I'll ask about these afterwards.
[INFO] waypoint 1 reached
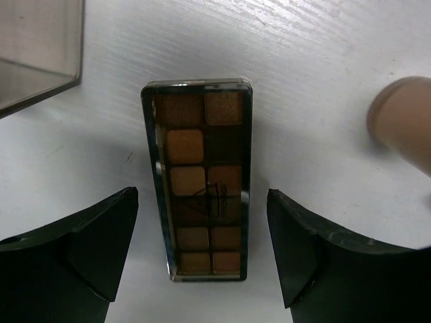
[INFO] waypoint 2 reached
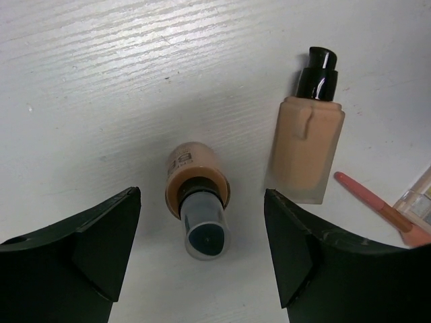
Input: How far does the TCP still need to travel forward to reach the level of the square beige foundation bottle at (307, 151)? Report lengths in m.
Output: 0.033
